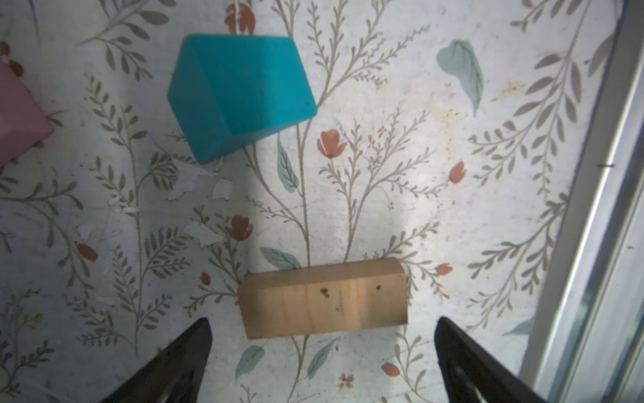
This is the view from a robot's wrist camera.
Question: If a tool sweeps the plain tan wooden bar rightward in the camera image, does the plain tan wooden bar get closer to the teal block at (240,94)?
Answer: no

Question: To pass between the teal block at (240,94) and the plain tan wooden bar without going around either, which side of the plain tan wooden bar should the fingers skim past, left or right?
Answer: left

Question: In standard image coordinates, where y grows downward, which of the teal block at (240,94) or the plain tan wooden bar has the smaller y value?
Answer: the teal block

